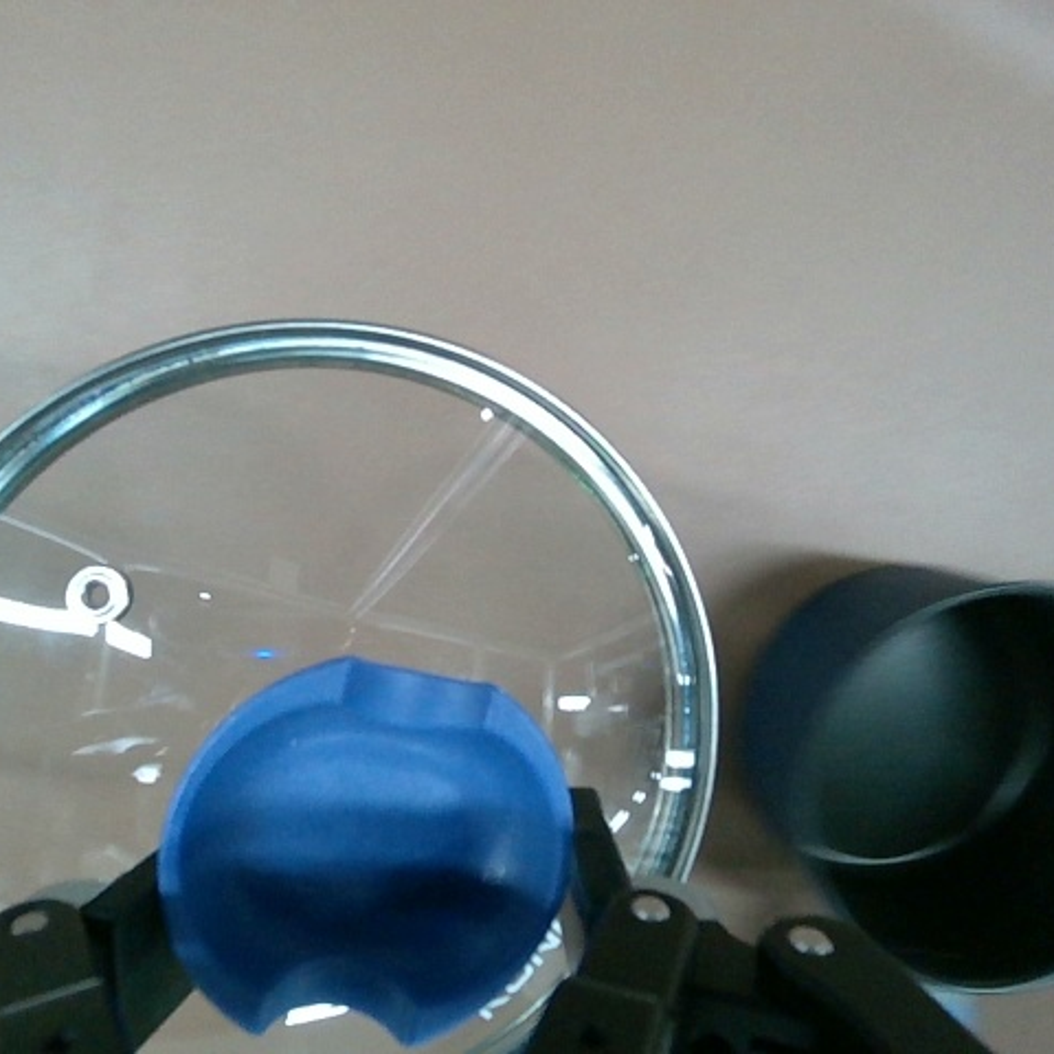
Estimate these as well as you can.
Input: what is distance of the knob to the camera
(in centimeters) A rough figure will do.
Output: Approx. 13 centimeters.
Input: I'm about to grab the knob. How wide is it in centimeters? A rough figure will do.
Output: Approx. 6 centimeters.
